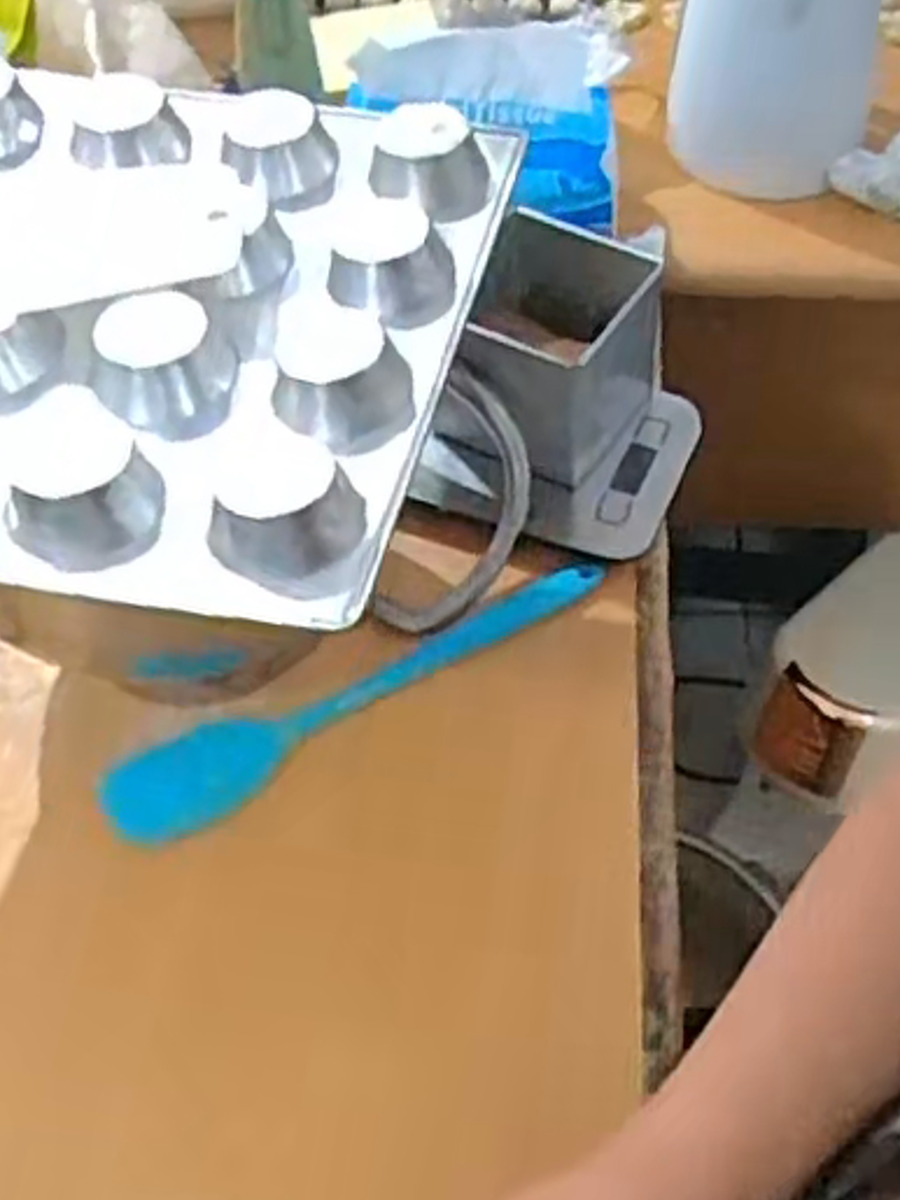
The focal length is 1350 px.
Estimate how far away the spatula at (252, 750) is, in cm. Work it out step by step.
Edge pixels: (100, 803), (605, 579)
Actual size ≈ 28.4 cm
Size in pixels = √((605 − 100)² + (803 − 579)²) = 552 px
Distance = focal length × actual size ÷ size in pixels = 1350 × 28.4 ÷ 552 = 69.5 cm
